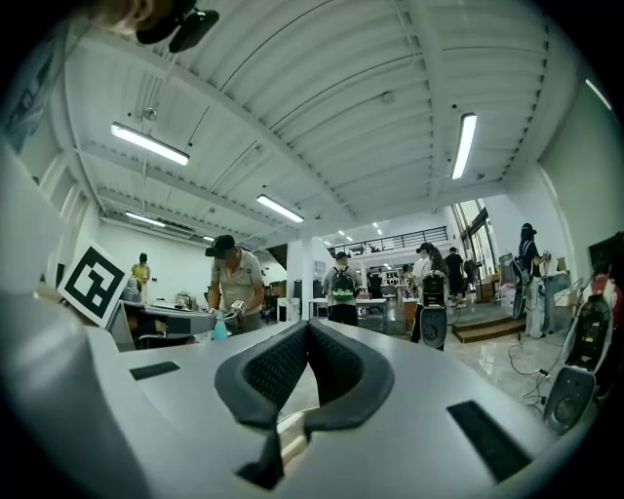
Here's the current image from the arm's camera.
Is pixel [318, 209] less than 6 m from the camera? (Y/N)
Y
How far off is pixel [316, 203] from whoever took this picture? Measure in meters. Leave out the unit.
3.06
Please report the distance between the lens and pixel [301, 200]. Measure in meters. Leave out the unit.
2.95
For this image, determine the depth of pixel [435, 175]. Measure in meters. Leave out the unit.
1.97
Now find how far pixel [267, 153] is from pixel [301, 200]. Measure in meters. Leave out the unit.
1.28
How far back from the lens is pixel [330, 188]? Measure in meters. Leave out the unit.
2.57
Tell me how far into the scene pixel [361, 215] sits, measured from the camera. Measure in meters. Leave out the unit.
3.55
